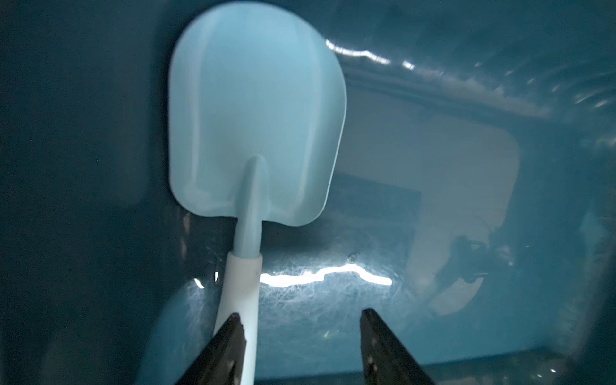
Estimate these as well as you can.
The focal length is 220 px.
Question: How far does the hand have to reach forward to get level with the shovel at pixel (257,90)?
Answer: It's 4.1 cm.

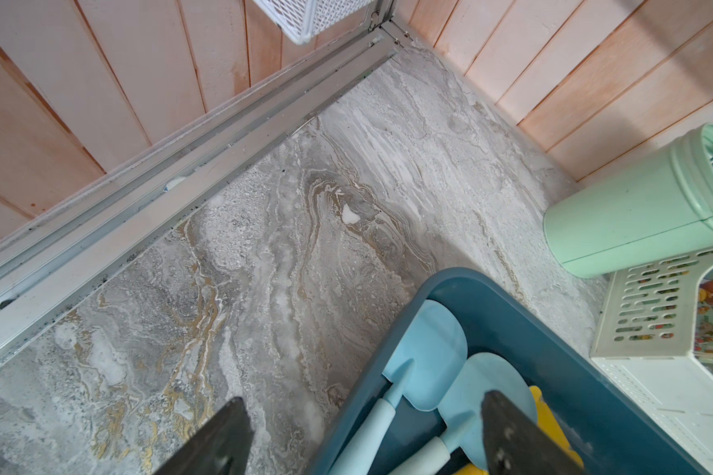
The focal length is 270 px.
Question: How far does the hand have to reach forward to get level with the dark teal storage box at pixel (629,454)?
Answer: It's 7.6 cm.

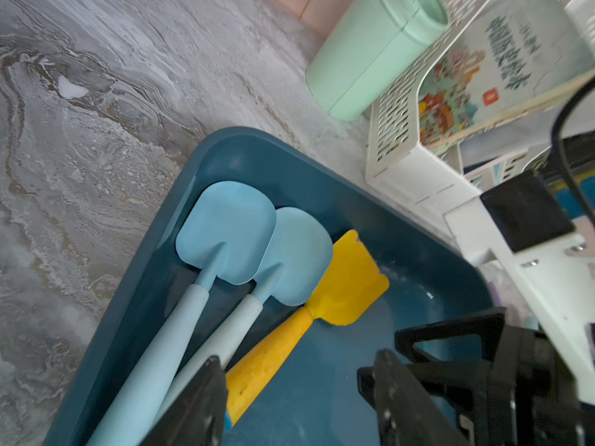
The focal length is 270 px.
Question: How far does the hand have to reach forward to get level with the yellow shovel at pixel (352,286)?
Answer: It's 14.6 cm.

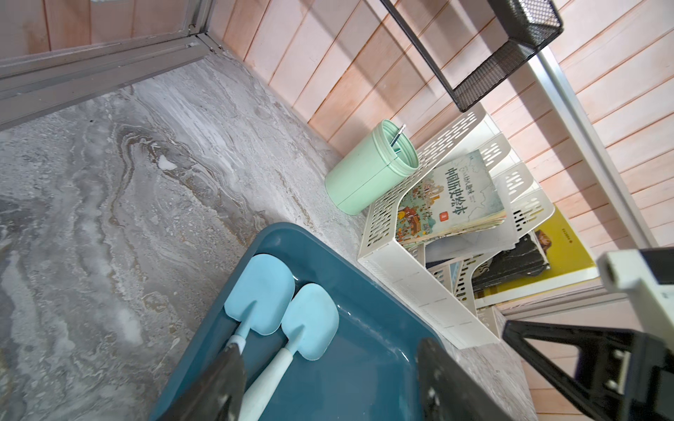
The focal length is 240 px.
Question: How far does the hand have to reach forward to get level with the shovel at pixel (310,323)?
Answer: It's 15.0 cm.

